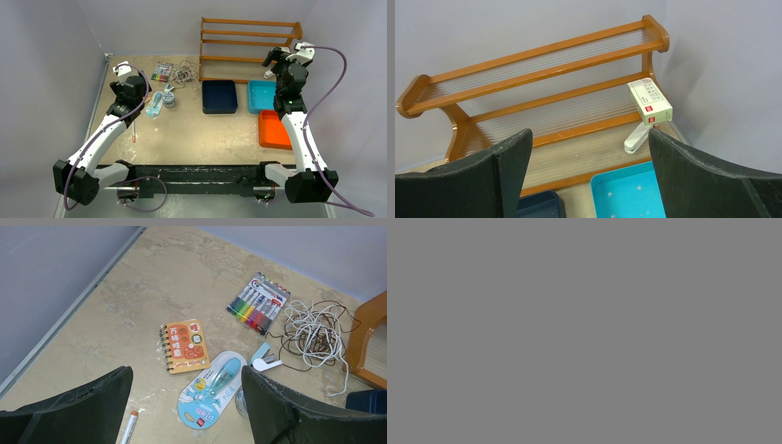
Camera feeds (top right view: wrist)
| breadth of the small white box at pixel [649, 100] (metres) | 0.06 |
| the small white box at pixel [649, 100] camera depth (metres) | 0.39 |
